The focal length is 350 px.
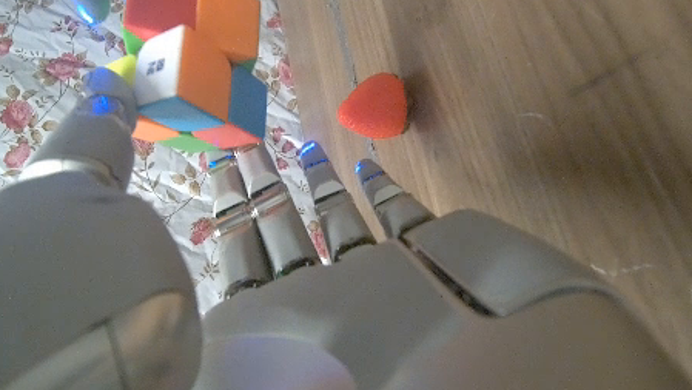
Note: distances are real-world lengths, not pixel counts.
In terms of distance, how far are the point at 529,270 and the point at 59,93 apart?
67.1 centimetres

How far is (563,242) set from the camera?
15.1 centimetres

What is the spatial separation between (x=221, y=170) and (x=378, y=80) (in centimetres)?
12.7

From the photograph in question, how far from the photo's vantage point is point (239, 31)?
4.73 inches

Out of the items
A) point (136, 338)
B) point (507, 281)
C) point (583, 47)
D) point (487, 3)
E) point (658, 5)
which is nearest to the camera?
point (136, 338)

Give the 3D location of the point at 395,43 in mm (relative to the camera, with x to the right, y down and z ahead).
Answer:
(32, -97, 247)

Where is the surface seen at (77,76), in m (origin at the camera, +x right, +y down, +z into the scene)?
(-0.449, -0.183, 0.507)

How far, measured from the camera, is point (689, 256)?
0.375 ft

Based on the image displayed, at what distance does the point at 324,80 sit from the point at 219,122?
1.035ft

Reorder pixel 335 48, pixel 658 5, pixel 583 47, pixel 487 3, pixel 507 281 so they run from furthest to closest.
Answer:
1. pixel 335 48
2. pixel 487 3
3. pixel 583 47
4. pixel 658 5
5. pixel 507 281

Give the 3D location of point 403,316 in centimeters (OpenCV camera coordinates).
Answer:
(1.0, 2.0, 6.5)

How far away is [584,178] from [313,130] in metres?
0.394

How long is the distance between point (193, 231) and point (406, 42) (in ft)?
1.335

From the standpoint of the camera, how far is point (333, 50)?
37.0cm

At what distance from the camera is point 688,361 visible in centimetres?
12.0

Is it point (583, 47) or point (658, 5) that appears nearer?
point (658, 5)

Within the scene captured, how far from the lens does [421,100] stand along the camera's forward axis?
0.227 meters

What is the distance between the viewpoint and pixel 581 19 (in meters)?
0.130

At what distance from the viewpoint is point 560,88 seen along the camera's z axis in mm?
140

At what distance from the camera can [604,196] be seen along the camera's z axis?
0.436ft

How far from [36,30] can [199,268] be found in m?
0.483

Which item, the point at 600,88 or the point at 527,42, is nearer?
the point at 600,88

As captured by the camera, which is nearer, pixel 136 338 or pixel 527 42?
pixel 136 338
